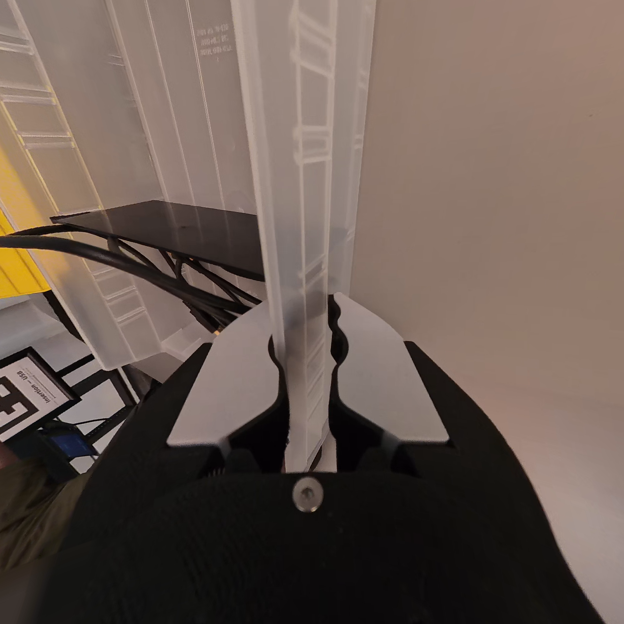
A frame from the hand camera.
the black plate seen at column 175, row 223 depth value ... 6.7 inches
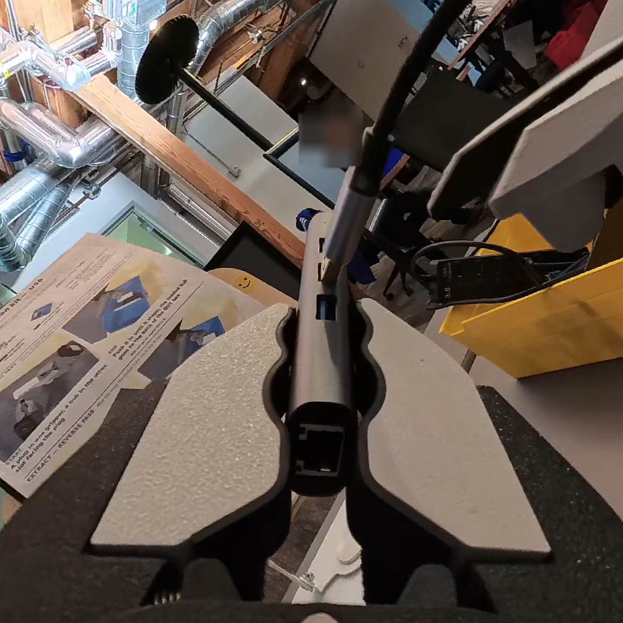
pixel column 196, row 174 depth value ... 124.0 inches
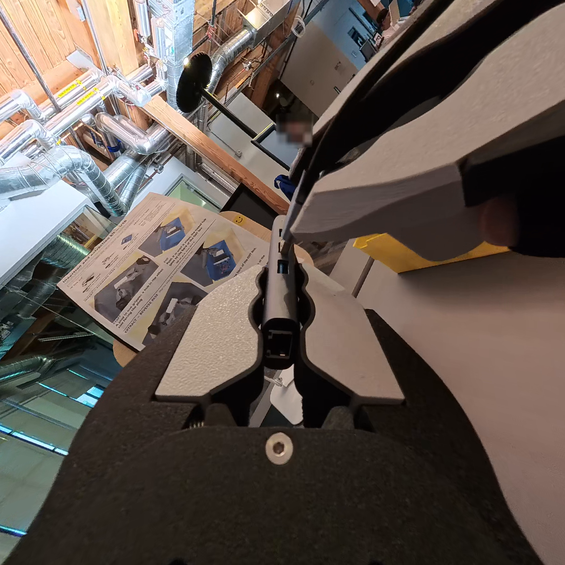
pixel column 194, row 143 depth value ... 110.9 inches
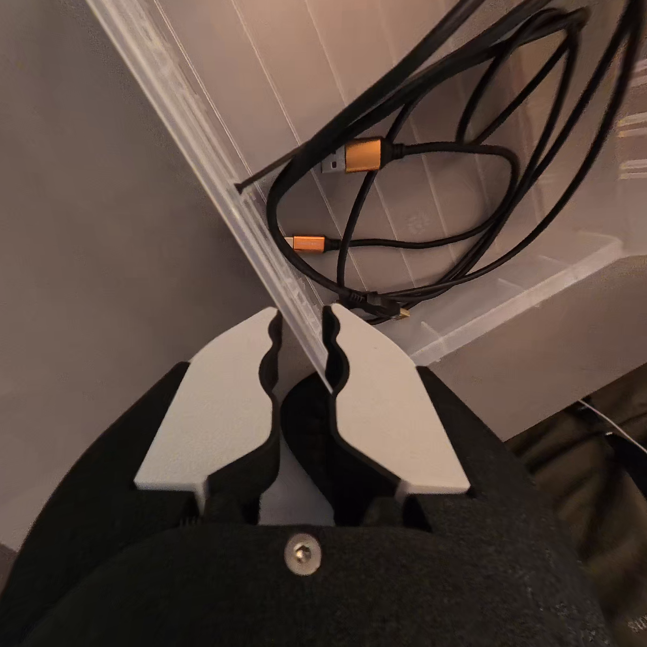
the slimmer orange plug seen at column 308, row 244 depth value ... 8.2 inches
